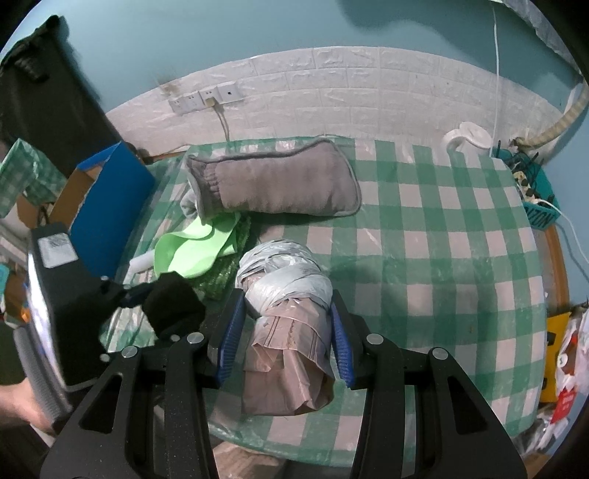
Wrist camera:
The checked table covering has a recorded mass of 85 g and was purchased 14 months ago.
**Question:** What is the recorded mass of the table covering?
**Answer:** 85 g

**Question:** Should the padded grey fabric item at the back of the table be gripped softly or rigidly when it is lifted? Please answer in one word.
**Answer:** Softly

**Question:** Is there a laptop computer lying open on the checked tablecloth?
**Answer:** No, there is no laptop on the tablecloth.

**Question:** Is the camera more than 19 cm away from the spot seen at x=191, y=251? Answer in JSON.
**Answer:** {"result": true}

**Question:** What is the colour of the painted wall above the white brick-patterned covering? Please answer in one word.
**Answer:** Blue

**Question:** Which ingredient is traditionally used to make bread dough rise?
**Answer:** Yeast

